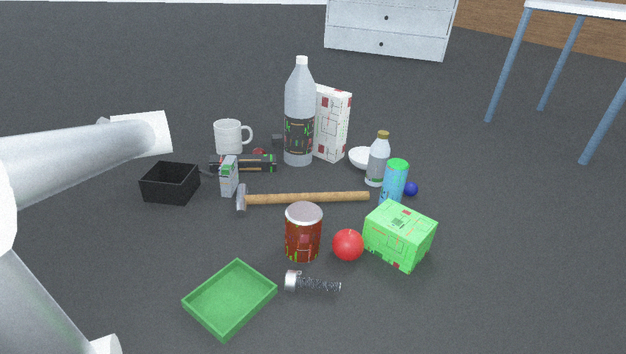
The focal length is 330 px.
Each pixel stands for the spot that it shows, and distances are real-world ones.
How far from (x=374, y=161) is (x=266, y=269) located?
1.361 feet

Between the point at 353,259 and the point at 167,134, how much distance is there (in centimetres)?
41.6

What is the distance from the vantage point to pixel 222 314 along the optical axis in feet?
1.846

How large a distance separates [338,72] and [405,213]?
138.8cm

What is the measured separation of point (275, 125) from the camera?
123.4cm

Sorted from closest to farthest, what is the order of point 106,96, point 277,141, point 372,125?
point 277,141 < point 372,125 < point 106,96

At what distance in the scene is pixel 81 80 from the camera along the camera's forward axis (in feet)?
5.039

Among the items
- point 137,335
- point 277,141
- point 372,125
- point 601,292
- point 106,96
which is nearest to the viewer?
point 137,335

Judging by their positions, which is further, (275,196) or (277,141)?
(277,141)

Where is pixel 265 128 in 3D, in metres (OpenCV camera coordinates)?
(-0.175, -0.178, 1.207)

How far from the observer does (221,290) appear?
1.981 ft

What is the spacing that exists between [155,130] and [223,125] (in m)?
0.520

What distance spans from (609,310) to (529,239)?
194mm

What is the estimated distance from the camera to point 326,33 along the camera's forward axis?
2.340 metres

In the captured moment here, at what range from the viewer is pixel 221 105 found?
136.9 centimetres

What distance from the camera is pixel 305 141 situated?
3.123ft

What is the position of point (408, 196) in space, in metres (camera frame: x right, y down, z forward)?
(0.261, 0.053, 0.896)

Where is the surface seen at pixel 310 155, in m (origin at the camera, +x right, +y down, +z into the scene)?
(-0.008, -0.066, 0.996)

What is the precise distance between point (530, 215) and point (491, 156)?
0.321m

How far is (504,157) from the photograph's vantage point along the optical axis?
1126 mm

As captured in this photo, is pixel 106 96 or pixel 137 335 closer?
pixel 137 335

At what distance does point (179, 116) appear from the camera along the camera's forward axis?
1.256 meters
